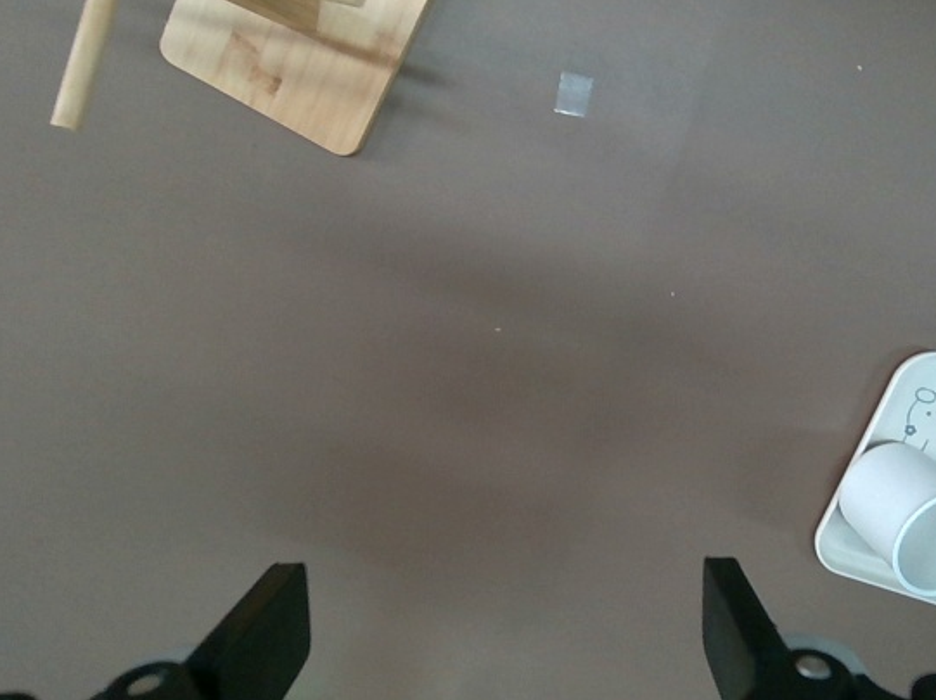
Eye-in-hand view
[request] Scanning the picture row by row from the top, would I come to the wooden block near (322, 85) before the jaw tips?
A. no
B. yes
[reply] B.
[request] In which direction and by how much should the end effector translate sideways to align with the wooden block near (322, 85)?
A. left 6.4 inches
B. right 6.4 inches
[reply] A.
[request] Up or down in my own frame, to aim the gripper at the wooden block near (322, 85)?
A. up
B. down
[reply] A.
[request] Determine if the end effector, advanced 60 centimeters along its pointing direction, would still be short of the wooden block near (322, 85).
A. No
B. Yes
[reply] A.
